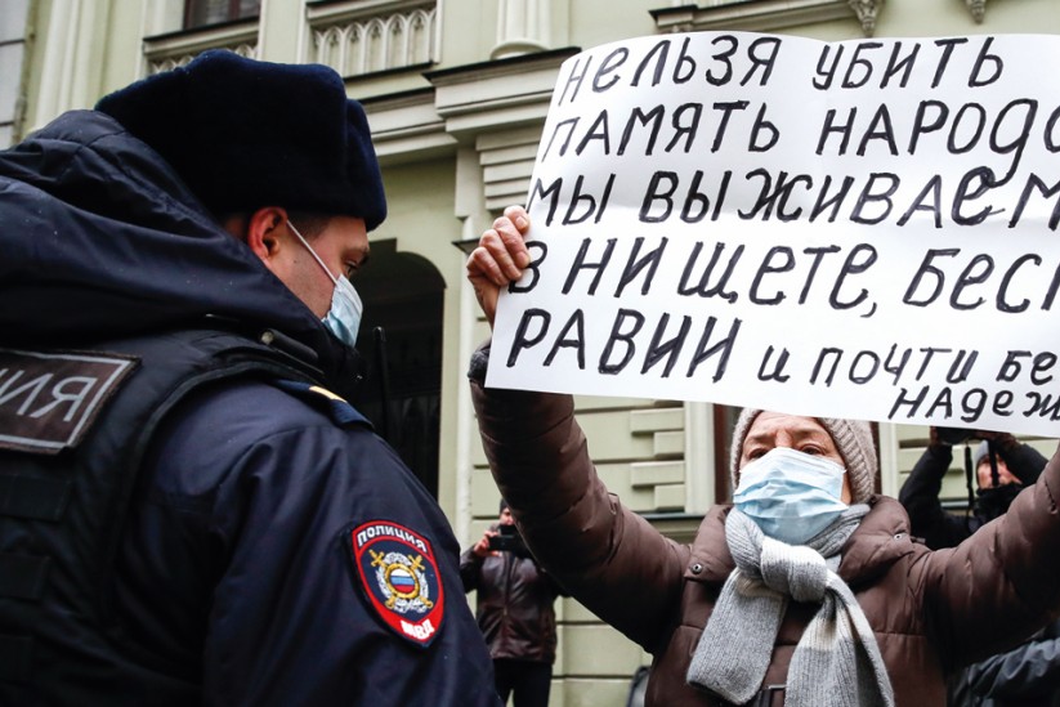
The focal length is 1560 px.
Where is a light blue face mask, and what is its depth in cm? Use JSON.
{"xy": [339, 299], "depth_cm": 150.8}
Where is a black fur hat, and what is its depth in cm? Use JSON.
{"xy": [259, 135], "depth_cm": 133.4}
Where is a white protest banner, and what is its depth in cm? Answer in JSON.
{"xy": [840, 233], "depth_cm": 169.6}
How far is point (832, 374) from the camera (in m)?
1.634
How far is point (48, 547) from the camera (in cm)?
112.7
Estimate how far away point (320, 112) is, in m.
1.369
